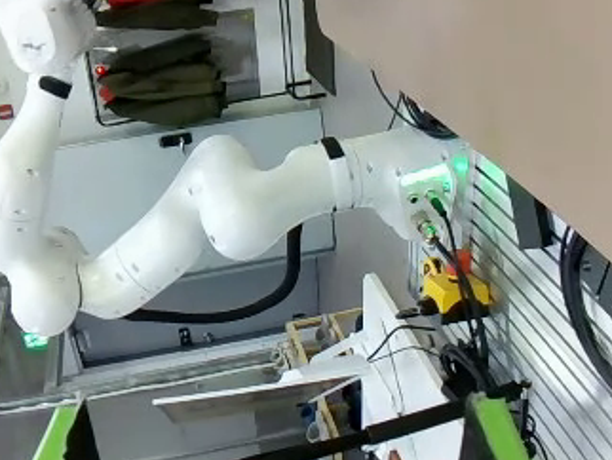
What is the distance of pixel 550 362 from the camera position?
33.77 inches

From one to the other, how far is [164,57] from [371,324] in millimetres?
3459

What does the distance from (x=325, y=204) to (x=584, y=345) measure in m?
0.436

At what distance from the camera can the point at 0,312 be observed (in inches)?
169.28

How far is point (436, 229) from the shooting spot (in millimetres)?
1039

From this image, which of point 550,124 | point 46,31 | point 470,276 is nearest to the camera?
point 550,124

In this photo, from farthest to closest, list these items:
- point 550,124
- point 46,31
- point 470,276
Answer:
point 470,276, point 46,31, point 550,124

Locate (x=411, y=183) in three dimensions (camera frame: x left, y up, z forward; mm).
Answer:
(-158, 69, 1023)

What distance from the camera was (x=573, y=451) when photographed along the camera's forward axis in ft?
2.676

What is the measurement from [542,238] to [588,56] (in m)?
0.394

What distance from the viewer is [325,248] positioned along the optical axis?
4897 mm

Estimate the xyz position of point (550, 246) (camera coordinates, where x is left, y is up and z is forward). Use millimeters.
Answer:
(-302, -20, 817)

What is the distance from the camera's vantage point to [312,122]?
4.714 m

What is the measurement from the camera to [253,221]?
0.956 m

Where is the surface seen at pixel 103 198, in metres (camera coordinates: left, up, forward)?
(1.374, 0.213, 4.551)

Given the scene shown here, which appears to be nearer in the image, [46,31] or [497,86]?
[497,86]

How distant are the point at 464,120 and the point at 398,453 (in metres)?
0.916

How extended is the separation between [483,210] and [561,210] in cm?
44.4

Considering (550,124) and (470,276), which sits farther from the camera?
(470,276)

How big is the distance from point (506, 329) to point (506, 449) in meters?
0.900

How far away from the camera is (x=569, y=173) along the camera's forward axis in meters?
0.502

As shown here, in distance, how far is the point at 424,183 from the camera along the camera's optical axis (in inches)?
40.21
